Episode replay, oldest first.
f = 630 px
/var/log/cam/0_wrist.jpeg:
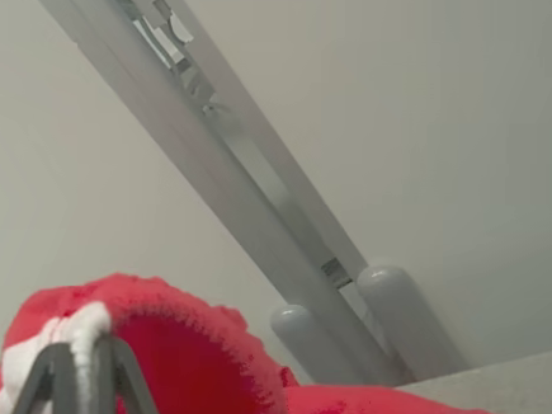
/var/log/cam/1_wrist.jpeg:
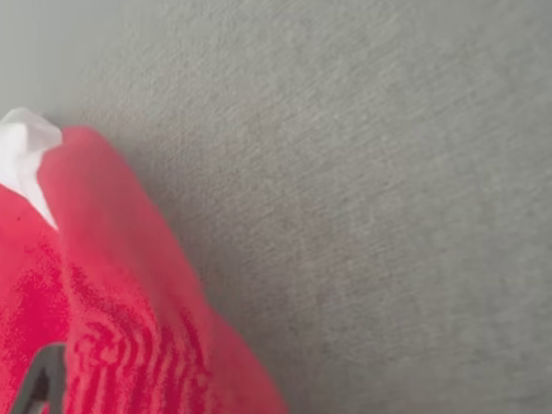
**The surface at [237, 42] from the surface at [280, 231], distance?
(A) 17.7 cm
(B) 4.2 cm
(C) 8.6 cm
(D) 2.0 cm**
(C)

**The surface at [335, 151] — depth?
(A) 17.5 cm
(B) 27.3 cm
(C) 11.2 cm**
(A)

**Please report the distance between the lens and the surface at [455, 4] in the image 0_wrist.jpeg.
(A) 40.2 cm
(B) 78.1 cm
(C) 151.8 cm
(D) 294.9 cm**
(A)

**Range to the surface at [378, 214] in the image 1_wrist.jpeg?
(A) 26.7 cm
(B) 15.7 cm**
(B)

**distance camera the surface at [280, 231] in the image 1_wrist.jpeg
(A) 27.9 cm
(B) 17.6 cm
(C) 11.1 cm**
(B)

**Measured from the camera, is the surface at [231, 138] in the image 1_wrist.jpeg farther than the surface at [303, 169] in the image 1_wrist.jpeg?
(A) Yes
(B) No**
(A)

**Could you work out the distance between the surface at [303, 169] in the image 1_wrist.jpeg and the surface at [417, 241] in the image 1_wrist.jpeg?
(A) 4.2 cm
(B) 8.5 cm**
(A)

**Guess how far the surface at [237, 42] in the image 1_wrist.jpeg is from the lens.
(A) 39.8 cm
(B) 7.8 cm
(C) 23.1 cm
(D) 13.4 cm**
(C)

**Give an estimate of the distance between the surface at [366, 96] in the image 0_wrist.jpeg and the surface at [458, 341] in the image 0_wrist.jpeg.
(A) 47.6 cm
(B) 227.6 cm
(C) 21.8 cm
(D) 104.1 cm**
(C)

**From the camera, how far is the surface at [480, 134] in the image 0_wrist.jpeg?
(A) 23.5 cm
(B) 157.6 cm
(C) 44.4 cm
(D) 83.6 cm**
(C)

